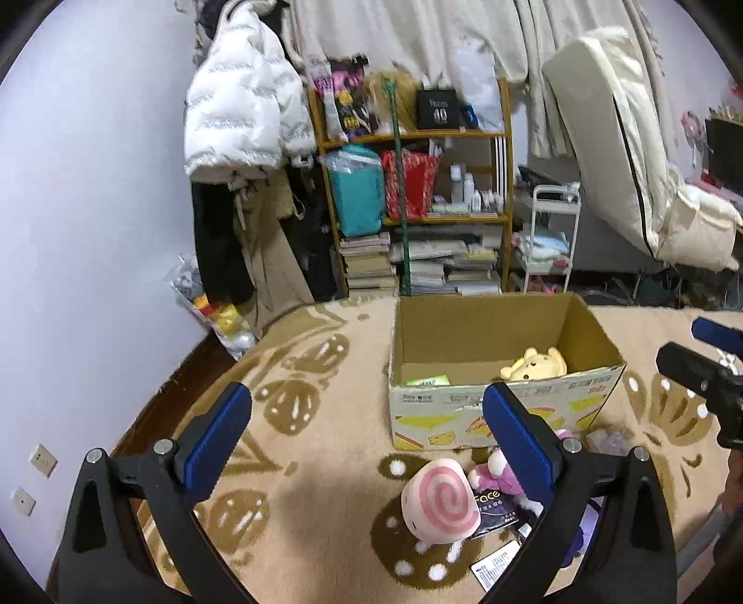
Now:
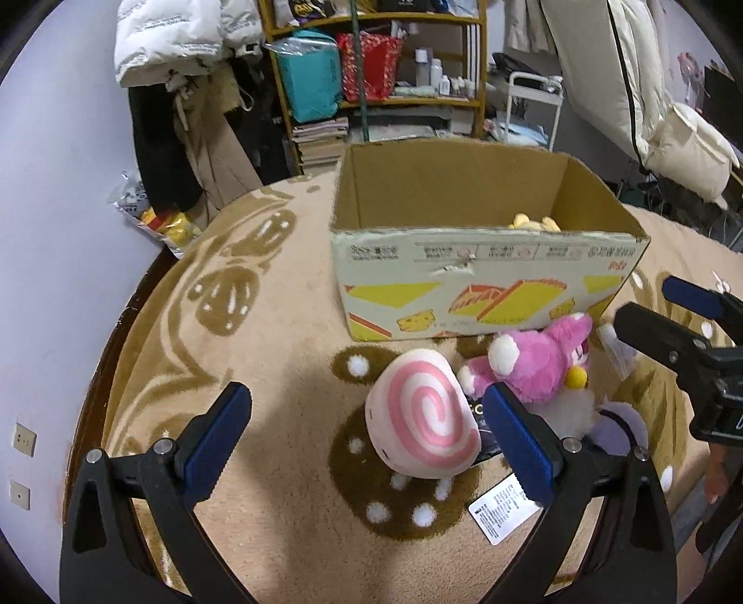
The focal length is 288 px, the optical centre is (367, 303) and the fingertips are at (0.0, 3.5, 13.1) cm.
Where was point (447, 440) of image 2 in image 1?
[457, 517]
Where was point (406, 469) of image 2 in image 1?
[427, 536]
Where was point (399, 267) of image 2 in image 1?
[432, 406]
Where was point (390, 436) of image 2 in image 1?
[418, 513]
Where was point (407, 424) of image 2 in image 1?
[431, 506]
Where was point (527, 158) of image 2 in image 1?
[538, 302]
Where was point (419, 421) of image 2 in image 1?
[439, 504]
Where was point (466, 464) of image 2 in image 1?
[470, 532]
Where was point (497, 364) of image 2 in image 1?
[493, 469]
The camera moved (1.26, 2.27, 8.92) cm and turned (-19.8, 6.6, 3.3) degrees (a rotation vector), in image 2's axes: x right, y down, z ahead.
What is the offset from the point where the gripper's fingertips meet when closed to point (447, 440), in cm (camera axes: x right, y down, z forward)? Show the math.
In image 1: (457, 517)
Lens distortion: too large to triangulate
Depth ≈ 14.1 cm
Right of the camera ≈ 4.4 cm
Down from the camera ≈ 7.6 cm
From the fingertips = (right, down, depth) − fingertips = (4.4, 7.6, 14.1) − (0.0, 3.5, 13.1) = (4.4, 4.1, 1.0) cm
If I closed now, would that point be between the fingertips? no
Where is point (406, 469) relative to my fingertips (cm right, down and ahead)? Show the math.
In image 1: (427, 536)
Lens distortion: too large to triangulate
Depth ≈ 13.9 cm
Right of the camera ≈ 2.1 cm
Down from the camera ≈ 9.2 cm
From the fingertips = (right, down, depth) − fingertips = (2.1, 9.2, 13.9) − (0.0, 3.5, 13.1) = (2.1, 5.7, 0.8) cm
If I closed now, would that point be between the fingertips? no
